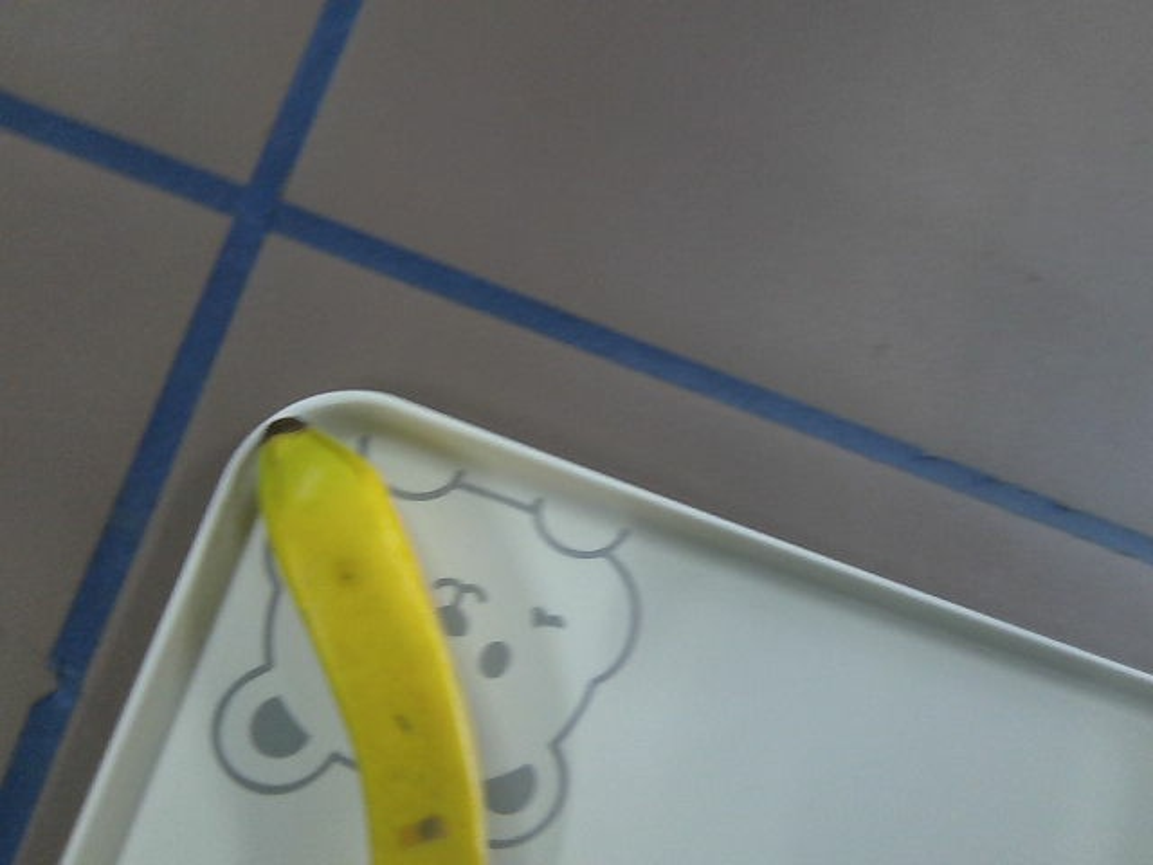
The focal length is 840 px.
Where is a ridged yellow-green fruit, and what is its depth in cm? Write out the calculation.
Location: (343, 550)
Opposite edges: (321, 660), (437, 622)
Span in the image = sqrt((437 - 321)**2 + (660 - 622)**2) = 122 px
Actual span ~ 2.9 cm
Depth = focal length * actual span / span in the image = 840 * 2.9 / 122 = 20.0 cm
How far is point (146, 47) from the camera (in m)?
0.23
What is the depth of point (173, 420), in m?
0.23
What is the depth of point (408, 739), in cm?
20.2
